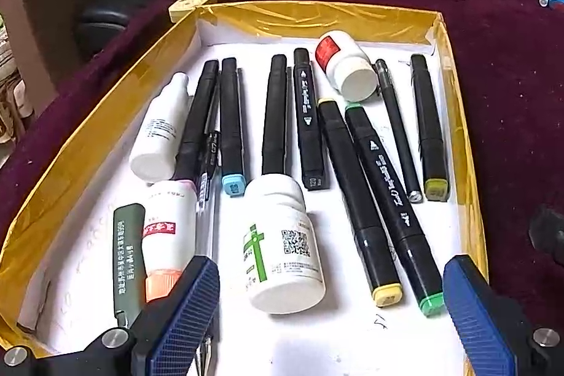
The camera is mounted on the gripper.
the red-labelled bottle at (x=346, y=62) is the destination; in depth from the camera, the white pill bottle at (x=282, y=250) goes farther
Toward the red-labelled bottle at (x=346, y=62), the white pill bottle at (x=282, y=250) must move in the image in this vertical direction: up.
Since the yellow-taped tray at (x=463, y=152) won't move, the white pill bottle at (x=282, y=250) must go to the right in the image to meet it.
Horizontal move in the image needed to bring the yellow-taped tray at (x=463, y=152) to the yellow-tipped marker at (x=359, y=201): left.
